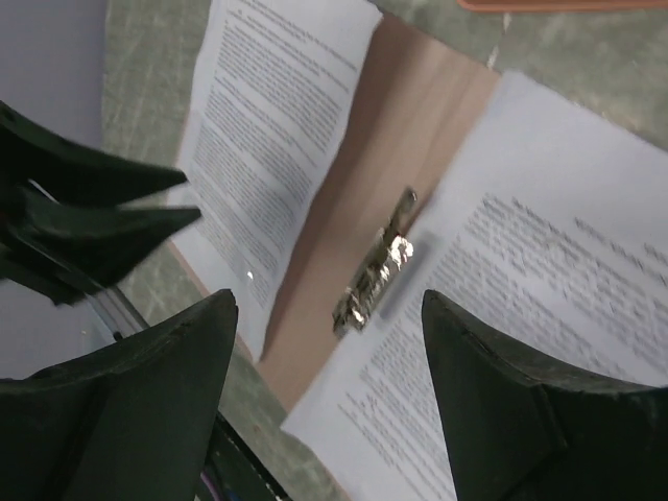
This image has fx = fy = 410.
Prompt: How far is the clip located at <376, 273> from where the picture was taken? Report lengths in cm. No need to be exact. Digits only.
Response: 27

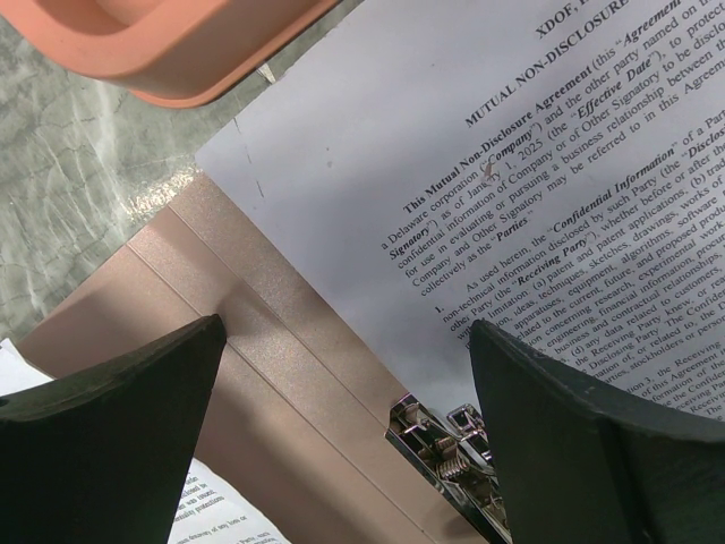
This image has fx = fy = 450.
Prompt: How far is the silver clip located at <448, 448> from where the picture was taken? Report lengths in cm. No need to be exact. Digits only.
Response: 16

